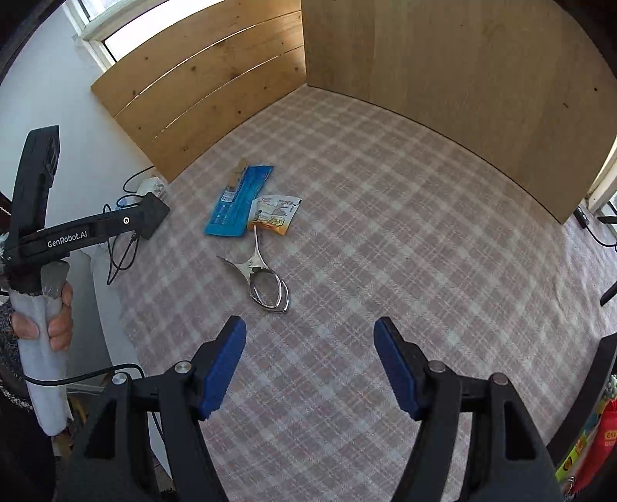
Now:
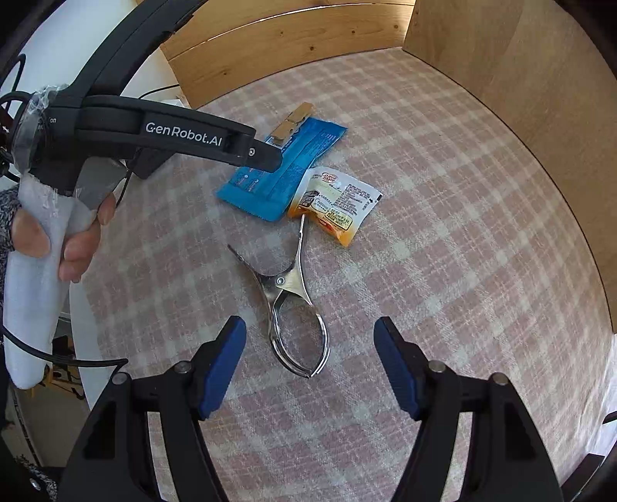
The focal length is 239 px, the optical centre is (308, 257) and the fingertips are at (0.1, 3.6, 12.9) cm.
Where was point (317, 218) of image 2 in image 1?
[263, 225]
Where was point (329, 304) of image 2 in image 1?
[283, 270]
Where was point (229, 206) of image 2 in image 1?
[212, 236]
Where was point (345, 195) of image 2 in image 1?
[277, 207]
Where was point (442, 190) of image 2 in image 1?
[341, 181]
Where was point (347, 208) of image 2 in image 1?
[280, 213]
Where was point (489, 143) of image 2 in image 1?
[377, 133]
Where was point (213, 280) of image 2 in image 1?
[213, 281]
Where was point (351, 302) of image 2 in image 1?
[296, 265]
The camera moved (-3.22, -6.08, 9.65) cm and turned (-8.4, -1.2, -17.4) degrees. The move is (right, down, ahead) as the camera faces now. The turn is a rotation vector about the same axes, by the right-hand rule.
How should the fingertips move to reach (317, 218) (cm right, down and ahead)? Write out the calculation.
Match in image 1: (263, 225)
Lens distortion: small
With the camera's turn undone = (263, 225) rotated by (8.4, 1.2, 17.4) degrees = (284, 177)
Parallax in y = 177 - 218 = -41 px
Pixels from centre = 177 - 257 = -80 px
Depth = (focal length * move down - pixels from centre * move ahead) / parallax = (239 * (-6.08) - (-80) * 9.65) / (-41) = (-1453.12 - (-772)) / (-41) = -681.12 / (-41) = 16.6 cm
Right of the camera = (x - centre x) * depth / focal length = (317 - 308) * 16.6 / 239 = 0.6 cm
Down from the camera = (y - centre y) * depth / focal length = (218 - 257) * 16.6 / 239 = -2.7 cm
From the fingertips = (right, down, depth) - fingertips = (0.6, -2.7, 16.6) - (0.1, 3.6, 12.9) = (0.5, -6.3, 3.7) cm
Would closing now pinch that exact spot? no
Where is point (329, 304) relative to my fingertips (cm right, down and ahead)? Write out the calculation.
Match in image 1: (283, 270)
Lens distortion: small
With the camera's turn undone = (283, 270) rotated by (8.4, 1.2, 17.4) degrees = (290, 228)
Parallax in y = 228 - 304 = -76 px
Pixels from centre = 228 - 257 = -29 px
Depth = (focal length * move down - pixels from centre * move ahead) / parallax = (239 * (-6.08) - (-29) * 9.65) / (-76) = (-1453.12 - (-279.85)) / (-76) = -1173.27 / (-76) = 15.4 cm
Right of the camera = (x - centre x) * depth / focal length = (329 - 308) * 15.4 / 239 = 1.4 cm
Down from the camera = (y - centre y) * depth / focal length = (304 - 257) * 15.4 / 239 = 3.0 cm
From the fingertips = (right, down, depth) - fingertips = (1.4, 3.0, 15.4) - (0.1, 3.6, 12.9) = (1.3, -0.6, 2.5) cm
Would closing now pinch that exact spot? no
